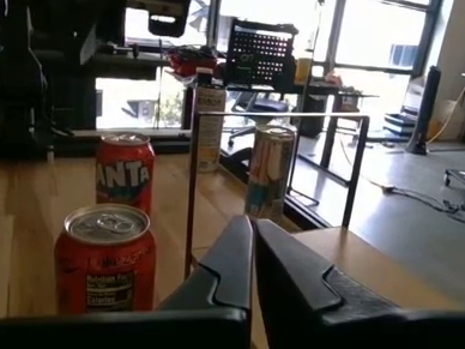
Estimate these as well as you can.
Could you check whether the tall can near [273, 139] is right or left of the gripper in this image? right
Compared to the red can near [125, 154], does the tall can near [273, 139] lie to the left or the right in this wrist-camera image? right
